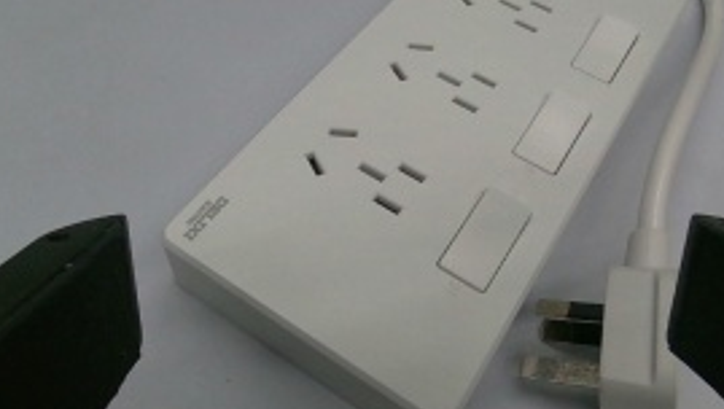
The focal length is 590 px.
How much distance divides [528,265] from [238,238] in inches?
2.94

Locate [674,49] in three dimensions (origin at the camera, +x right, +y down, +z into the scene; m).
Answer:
(0.123, -0.061, 0.231)

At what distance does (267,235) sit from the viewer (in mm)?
150

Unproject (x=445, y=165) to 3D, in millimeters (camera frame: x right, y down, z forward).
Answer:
(23, -11, 165)

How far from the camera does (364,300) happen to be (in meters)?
0.142

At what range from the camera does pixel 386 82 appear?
0.595 feet

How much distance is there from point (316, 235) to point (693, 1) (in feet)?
0.661

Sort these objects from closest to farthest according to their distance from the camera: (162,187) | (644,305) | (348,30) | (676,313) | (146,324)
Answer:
(676,313) → (644,305) → (146,324) → (162,187) → (348,30)

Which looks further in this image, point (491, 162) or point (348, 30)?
point (348, 30)

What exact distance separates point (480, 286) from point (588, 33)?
0.105 m

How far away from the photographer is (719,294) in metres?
0.086

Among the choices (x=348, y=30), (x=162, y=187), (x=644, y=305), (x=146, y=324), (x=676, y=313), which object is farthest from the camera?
(x=348, y=30)

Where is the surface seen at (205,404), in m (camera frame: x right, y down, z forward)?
(-0.041, 0.052, 0.150)

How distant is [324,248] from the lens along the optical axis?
0.490ft

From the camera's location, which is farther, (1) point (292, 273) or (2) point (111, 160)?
(2) point (111, 160)

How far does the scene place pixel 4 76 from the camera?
206 millimetres

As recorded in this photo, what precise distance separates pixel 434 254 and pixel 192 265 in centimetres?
6.1

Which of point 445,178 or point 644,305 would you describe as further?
point 445,178

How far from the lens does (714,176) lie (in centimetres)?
20.0

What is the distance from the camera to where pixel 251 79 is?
0.696 ft

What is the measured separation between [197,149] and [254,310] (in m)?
0.073

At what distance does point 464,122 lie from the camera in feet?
0.571

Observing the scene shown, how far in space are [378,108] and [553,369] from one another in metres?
0.088
